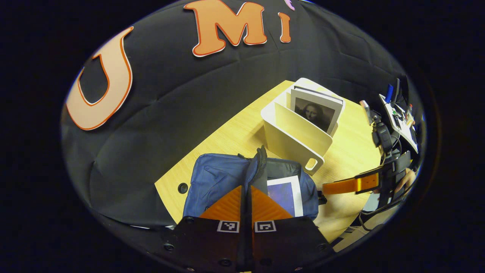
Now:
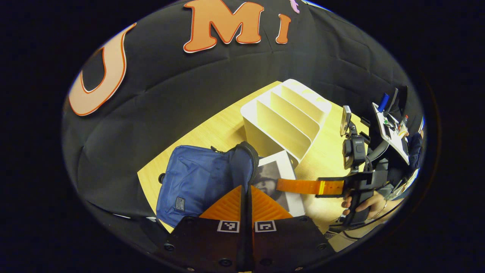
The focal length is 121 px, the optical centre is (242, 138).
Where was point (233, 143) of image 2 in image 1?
[253, 148]
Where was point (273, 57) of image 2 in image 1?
[279, 56]
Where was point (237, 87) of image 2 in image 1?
[249, 90]
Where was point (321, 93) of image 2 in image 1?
[329, 89]
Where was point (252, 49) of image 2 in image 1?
[260, 50]
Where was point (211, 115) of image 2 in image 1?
[227, 120]
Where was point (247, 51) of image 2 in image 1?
[256, 52]
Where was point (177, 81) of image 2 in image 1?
[189, 87]
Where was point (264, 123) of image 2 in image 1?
[283, 125]
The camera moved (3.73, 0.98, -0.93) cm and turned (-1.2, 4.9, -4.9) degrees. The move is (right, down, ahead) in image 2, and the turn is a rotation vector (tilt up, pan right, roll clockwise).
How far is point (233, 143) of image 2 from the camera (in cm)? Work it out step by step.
In image 1: (253, 148)
Lens distortion: small
With the camera's turn undone = (253, 148) rotated by (1.2, -4.9, 4.9) degrees = (242, 146)
Disparity in x = 242 - 233 = 9 px, too small to triangulate
Depth by eye ≈ 50.7 cm
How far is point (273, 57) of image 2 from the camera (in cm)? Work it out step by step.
In image 1: (279, 56)
Lens distortion: too large to triangulate
Depth by eye ≈ 55.3 cm
